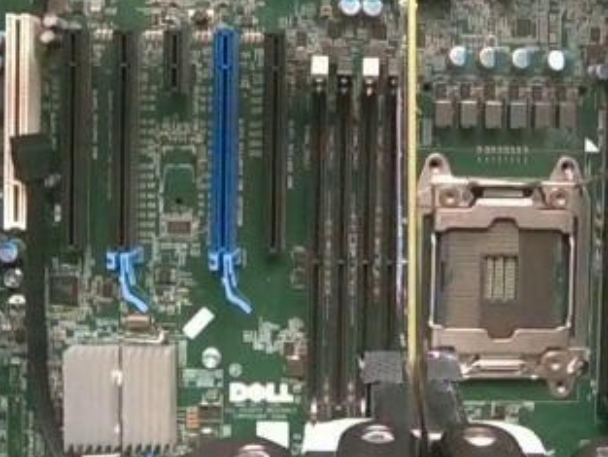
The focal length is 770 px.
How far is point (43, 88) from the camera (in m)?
0.317
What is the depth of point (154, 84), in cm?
31.9
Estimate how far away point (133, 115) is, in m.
0.313
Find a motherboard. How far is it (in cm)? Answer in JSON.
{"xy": [214, 78], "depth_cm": 31.3}
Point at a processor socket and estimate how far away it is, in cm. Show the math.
Location: (504, 240)
Opposite edges: (501, 377), (504, 179)
Span in pixels = √((504 − 501)² + (377 − 179)²) = 198 px
True span ≈ 8.4 cm
Distance from the camera = focal length × true span ÷ span in pixels = 770 × 8.4 ÷ 198 = 32.7 cm
